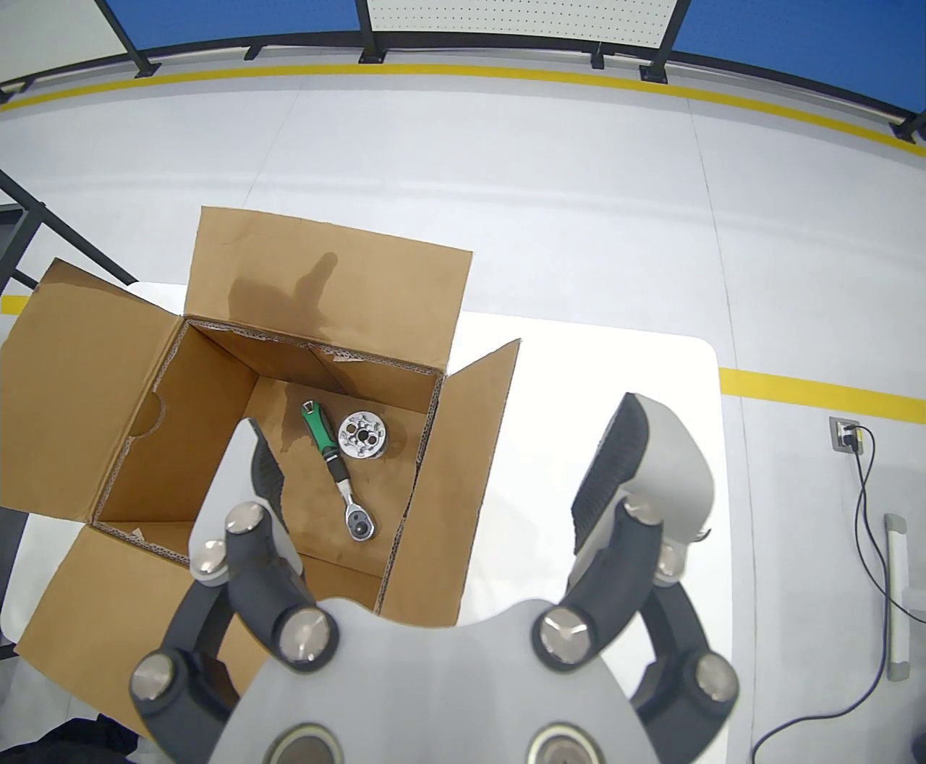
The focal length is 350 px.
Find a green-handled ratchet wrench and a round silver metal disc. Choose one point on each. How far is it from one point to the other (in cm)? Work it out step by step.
Green-handled ratchet wrench: pixel (336, 470), depth ≈ 44.7 cm
Round silver metal disc: pixel (362, 435), depth ≈ 42.9 cm
Offset across the image ≈ 6.0 cm
Depth offset = 44.7 - 42.9 = 1.8 cm
Distance = √(offset across the image² + depth offset²) = √(6.0² + 1.8²) = 6.3 cm
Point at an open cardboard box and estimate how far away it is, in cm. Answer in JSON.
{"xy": [218, 377], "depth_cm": 43.7}
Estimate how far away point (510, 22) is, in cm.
155.9
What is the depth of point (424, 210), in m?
1.383
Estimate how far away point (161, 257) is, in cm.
134.3
